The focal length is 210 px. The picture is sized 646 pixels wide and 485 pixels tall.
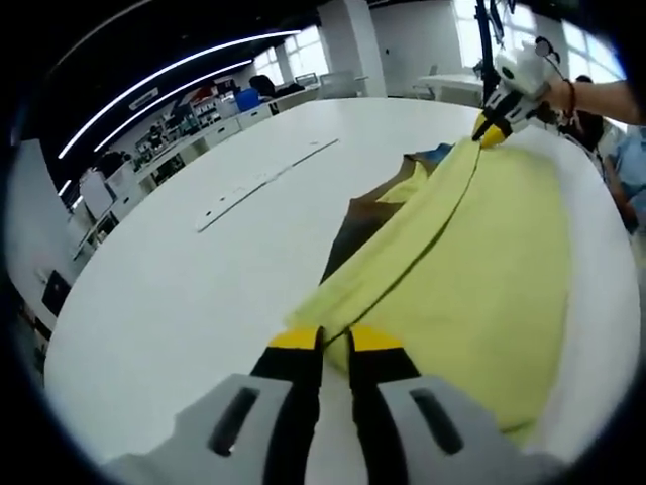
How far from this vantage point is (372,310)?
125 millimetres

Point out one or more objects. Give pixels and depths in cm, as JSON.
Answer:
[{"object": "round white table", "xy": [182, 293], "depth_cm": 18.2}, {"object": "yellow garment", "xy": [495, 253], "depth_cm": 13.1}, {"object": "thin white strip", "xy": [264, 184], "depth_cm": 30.7}]

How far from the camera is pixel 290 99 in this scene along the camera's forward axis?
2.63 metres

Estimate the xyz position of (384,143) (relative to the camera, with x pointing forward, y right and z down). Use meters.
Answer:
(0.325, 0.086, -0.157)

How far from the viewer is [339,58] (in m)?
3.14

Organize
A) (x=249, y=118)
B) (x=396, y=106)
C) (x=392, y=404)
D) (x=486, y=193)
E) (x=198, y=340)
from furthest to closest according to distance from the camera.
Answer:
(x=249, y=118) > (x=396, y=106) > (x=486, y=193) > (x=198, y=340) > (x=392, y=404)

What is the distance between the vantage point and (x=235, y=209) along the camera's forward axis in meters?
0.27

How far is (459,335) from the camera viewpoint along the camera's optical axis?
0.10 m

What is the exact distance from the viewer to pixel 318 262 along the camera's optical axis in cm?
17.7

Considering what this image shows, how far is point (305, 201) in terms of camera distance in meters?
0.25

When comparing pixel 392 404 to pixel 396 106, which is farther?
pixel 396 106

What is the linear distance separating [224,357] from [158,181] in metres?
4.83

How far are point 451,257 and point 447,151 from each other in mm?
199

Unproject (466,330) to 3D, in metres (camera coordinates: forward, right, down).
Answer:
(0.100, 0.081, 0.056)

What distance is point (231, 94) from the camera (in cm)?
365.9

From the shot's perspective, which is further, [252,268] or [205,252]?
[205,252]

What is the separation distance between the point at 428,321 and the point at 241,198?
286 mm

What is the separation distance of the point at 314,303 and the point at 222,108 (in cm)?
291.1
